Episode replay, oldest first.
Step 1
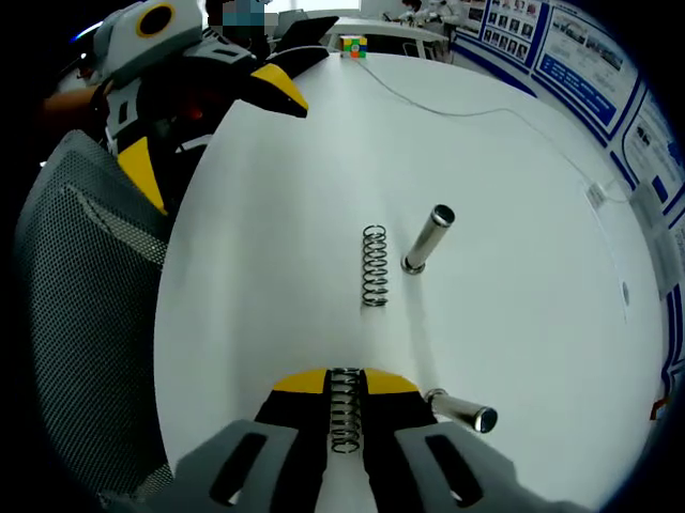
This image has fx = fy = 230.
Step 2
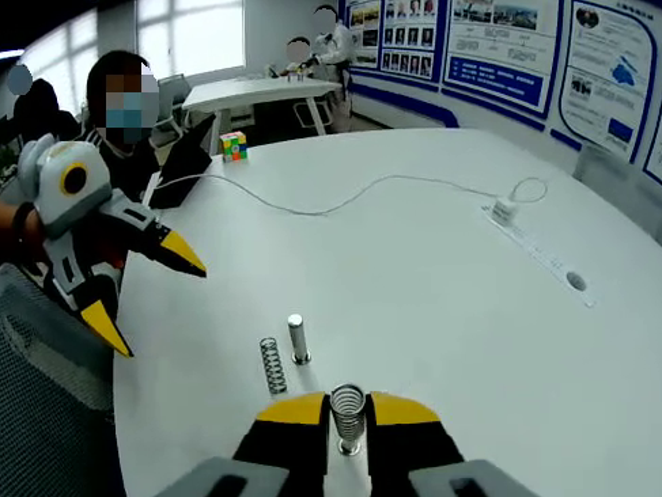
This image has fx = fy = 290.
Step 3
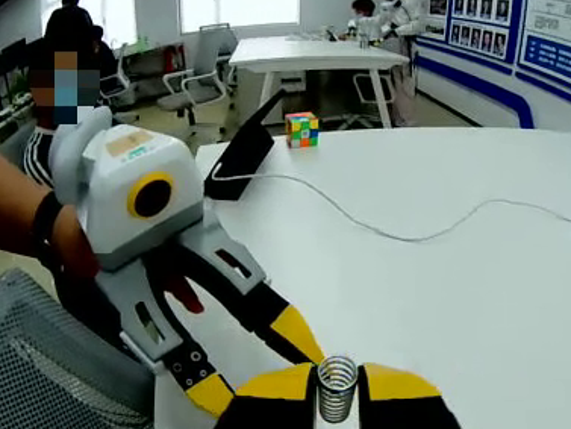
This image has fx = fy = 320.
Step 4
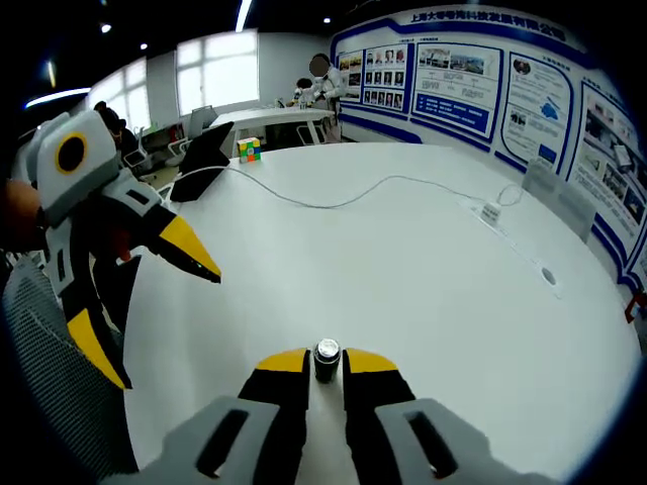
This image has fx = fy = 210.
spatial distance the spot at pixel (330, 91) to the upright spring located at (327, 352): 249.4 cm.
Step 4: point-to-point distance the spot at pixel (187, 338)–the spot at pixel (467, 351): 26.1 cm.
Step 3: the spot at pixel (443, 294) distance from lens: 30.8 cm.
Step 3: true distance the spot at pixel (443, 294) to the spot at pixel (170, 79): 297.6 cm.
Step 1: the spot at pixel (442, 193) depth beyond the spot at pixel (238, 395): 6.3 cm.
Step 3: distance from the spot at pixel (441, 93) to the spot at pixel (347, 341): 387.3 cm.
